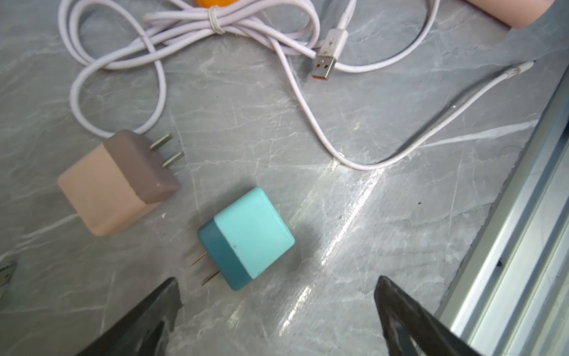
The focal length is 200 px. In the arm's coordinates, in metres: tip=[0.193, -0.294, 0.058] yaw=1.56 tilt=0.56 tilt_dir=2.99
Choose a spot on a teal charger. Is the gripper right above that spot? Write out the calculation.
Teal charger: pixel (249, 234)
Going straight down, the gripper lands at: (275, 269)
Error right in the picture: about -0.015 m
Error up in the picture: about 0.020 m
Picture right, in the arm's axes = (cos(yaw), sin(yaw)) = (cos(1.56), sin(1.56)) = (0.011, 1.000)
Picture up, in the arm's axes = (-sin(yaw), cos(yaw)) = (-1.000, 0.011)
Move = error right * picture right + error up * picture up = -0.015 * (0.011, 1.000) + 0.020 * (-1.000, 0.011) = (-0.020, -0.015) m
Target = tip + move = (0.193, -0.294) + (-0.020, -0.015) = (0.173, -0.309) m
Distance to move = sqrt((-0.020)^2 + (-0.015)^2) = 0.025 m
Lined up (within 0.02 m)? 0.025 >= 0.02, so no
